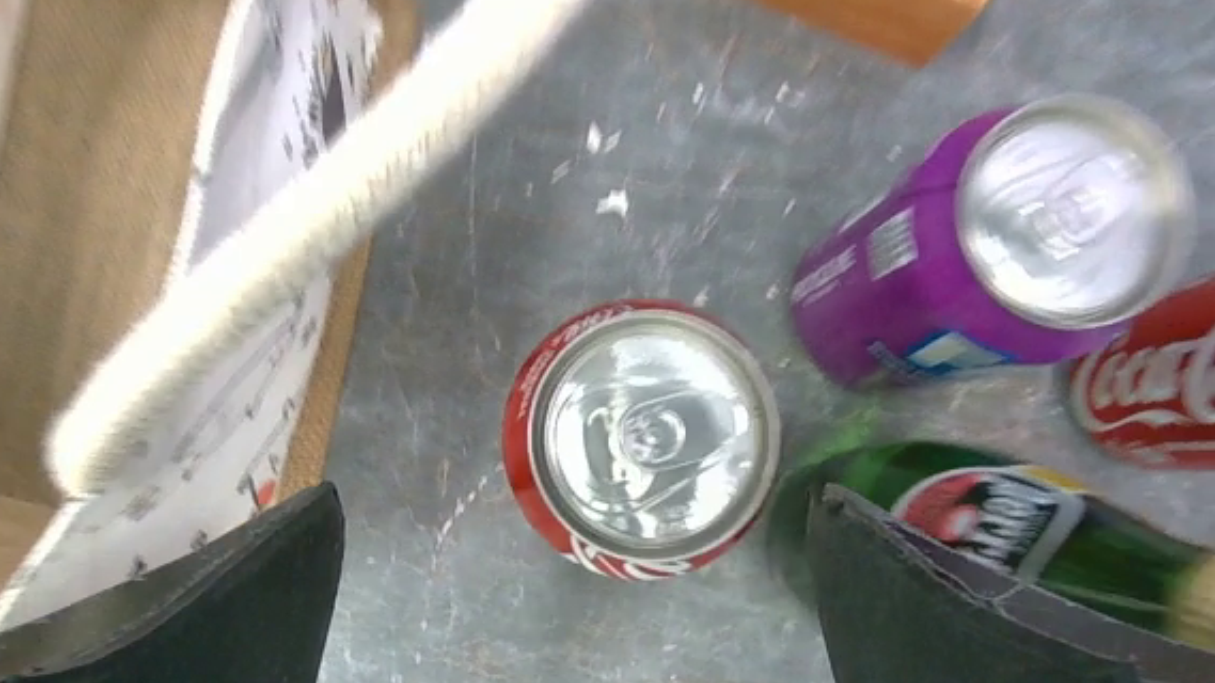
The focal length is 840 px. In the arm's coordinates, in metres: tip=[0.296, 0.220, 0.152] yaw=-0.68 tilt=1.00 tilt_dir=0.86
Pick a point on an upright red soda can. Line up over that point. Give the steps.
Upright red soda can: at (641, 436)
Spot straight below the gripper: (565, 515)
Gap right in the picture ≈ 0.016 m
Gap up in the picture ≈ 0.017 m
Picture right, in the arm's axes = (cos(yaw), sin(yaw)) = (cos(-0.68), sin(-0.68)) = (0.778, -0.629)
Picture up, in the arm's axes = (-sin(yaw), cos(yaw)) = (0.629, 0.778)
Move = gap right × picture right + gap up × picture up = 0.016 × (0.778, -0.629) + 0.017 × (0.629, 0.778) = (0.023, 0.003) m
Target = tip + move = (0.296, 0.220) + (0.023, 0.003) = (0.319, 0.223) m
Distance to move = √(0.023² + 0.003²) = 0.023 m
Lined up to begin with (within 0.02 m)? 0.023 ≥ 0.02, so no
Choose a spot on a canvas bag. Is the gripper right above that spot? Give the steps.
Canvas bag: at (103, 248)
Spot straight below the gripper: (565, 515)
Gap right in the picture ≈ -0.153 m
Gap up in the picture ≈ 0.089 m
Picture right, in the arm's axes = (cos(yaw), sin(yaw)) = (cos(-0.68), sin(-0.68)) = (0.778, -0.629)
Picture up, in the arm's axes = (-sin(yaw), cos(yaw)) = (0.629, 0.778)
Move = gap right × picture right + gap up × picture up = -0.153 × (0.778, -0.629) + 0.089 × (0.629, 0.778) = (-0.063, 0.165) m
Target = tip + move = (0.296, 0.220) + (-0.063, 0.165) = (0.233, 0.385) m
Distance to move = √((-0.063)² + 0.165²) = 0.177 m
Lined up (within 0.02 m)? 0.177 ≥ 0.02, so no
